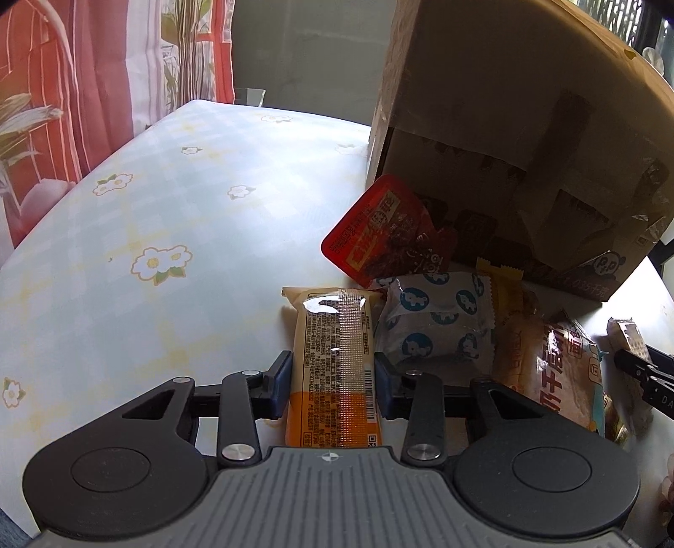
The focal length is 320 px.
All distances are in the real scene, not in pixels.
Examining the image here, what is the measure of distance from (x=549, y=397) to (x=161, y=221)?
0.948 ft

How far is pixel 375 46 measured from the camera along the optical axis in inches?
41.09

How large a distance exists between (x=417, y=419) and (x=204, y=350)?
0.127 m

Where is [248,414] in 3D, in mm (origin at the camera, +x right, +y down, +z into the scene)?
(-22, 34, 76)

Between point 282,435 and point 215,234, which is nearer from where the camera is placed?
point 282,435

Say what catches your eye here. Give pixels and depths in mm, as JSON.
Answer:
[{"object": "orange-and-cream snack bar", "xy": [335, 358], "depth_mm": 131}, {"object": "cardboard box", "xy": [527, 139], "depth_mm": 154}, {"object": "red sachet", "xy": [379, 230], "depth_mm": 190}, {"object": "flower-patterned tabletop", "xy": [169, 219], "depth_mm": 225}, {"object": "large brown-and-blue bag", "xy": [565, 371], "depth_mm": 137}]

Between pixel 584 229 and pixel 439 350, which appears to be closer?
pixel 439 350

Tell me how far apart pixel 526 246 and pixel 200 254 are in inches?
9.76

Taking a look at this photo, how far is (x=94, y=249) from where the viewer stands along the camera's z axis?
7.60 inches

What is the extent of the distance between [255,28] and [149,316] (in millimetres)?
1370

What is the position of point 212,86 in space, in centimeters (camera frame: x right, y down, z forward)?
(-25.1, -42.4, 53.9)

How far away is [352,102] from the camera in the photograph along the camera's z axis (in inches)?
49.50

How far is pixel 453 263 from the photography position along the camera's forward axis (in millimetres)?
236

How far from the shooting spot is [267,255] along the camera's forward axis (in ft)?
0.707

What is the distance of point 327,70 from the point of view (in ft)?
3.721

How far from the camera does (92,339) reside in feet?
0.489

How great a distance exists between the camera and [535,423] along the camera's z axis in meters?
0.062

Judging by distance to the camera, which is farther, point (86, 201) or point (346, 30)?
point (346, 30)
